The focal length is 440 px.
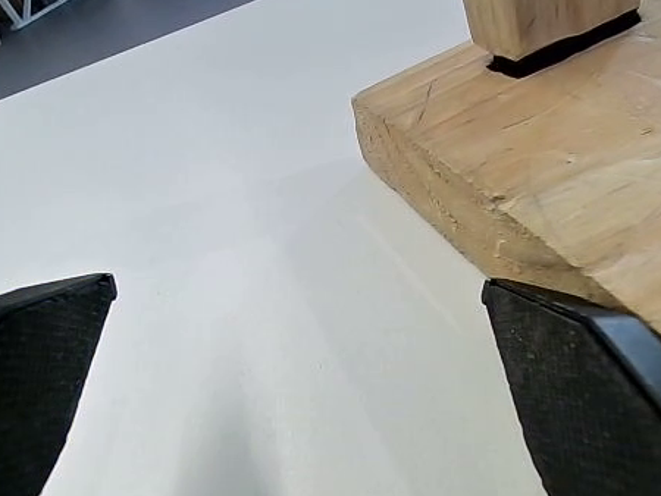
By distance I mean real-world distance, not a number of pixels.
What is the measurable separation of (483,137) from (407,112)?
0.033 metres

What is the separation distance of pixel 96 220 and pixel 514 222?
199 mm

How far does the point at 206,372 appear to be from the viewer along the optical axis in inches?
5.47

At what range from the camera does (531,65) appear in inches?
5.95

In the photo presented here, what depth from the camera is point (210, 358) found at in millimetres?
142

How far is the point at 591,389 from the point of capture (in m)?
0.065

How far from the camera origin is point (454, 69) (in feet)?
0.542

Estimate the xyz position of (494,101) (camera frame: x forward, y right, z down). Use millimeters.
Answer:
(142, 51, -45)

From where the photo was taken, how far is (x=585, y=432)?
6.6 centimetres

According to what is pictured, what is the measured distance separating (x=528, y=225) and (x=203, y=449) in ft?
0.333

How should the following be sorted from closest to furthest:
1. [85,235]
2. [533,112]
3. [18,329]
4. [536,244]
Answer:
[18,329]
[536,244]
[533,112]
[85,235]

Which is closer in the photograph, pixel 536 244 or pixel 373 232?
pixel 536 244

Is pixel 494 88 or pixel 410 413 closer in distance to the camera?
pixel 410 413

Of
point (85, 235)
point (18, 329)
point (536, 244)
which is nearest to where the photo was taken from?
point (18, 329)

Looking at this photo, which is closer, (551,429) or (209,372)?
(551,429)

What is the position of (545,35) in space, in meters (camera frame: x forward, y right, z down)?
(0.146, 0.068, -0.067)

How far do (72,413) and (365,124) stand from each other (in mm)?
139

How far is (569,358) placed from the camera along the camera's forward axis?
0.070 meters

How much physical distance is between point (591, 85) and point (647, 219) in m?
0.057

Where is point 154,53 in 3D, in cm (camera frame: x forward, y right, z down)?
(37.6, -15.0, -16.6)

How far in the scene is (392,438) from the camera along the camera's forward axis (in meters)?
0.112

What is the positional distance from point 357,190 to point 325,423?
0.322 feet

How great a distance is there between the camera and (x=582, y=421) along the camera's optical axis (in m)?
0.066
